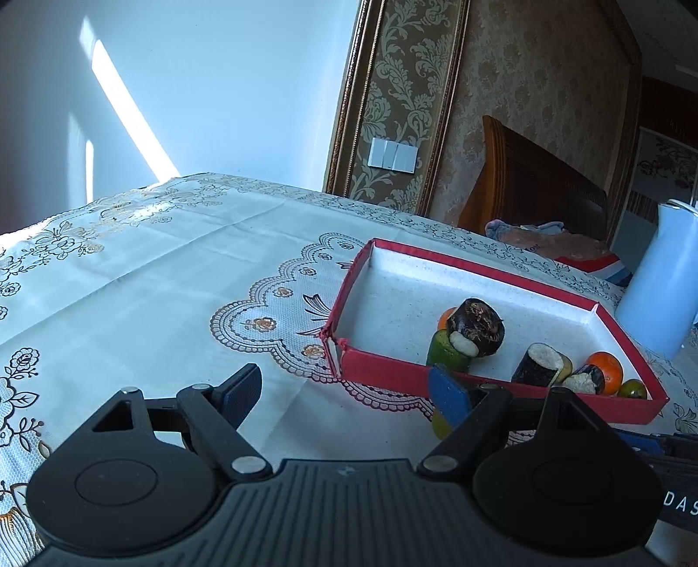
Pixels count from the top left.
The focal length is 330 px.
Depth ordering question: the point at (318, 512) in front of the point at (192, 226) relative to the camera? Yes
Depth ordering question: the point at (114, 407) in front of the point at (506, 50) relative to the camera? Yes
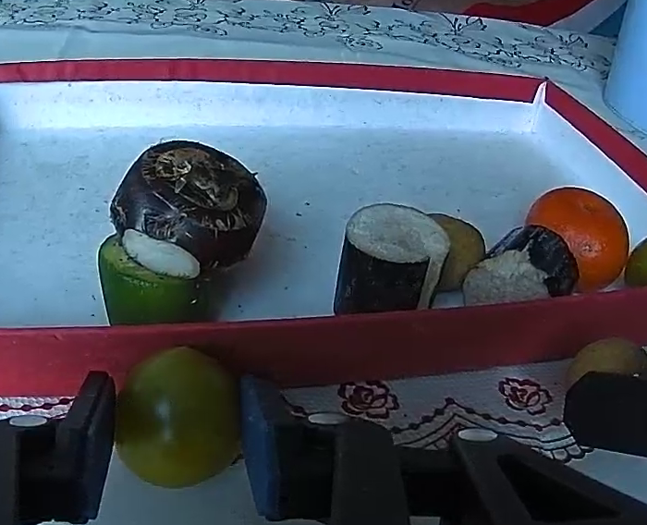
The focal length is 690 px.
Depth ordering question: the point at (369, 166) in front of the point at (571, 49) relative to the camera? Yes
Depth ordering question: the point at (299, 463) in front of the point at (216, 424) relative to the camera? Yes
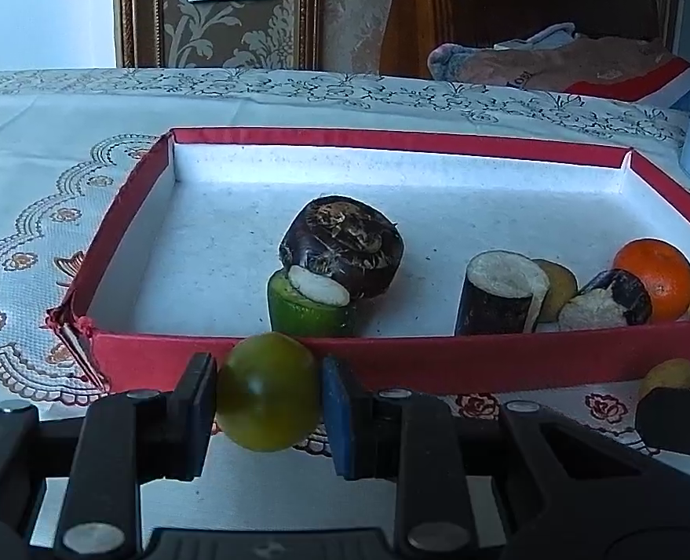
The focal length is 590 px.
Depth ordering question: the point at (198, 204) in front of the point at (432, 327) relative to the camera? No
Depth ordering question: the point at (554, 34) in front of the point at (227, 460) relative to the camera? No
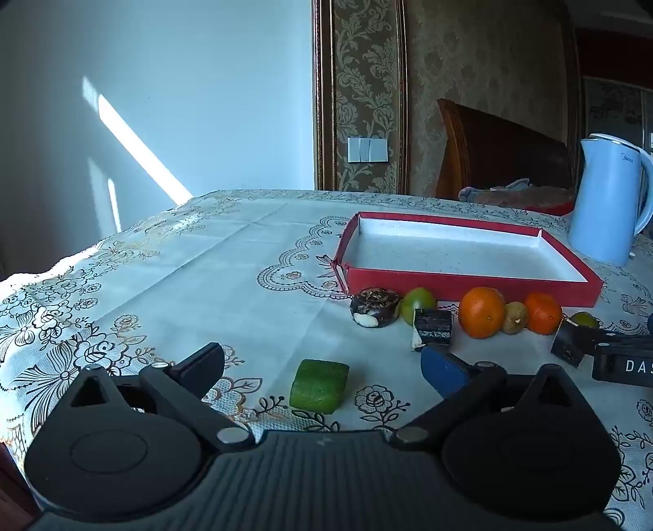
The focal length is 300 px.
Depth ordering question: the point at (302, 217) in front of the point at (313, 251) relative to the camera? No
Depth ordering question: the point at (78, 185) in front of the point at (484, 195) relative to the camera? Yes
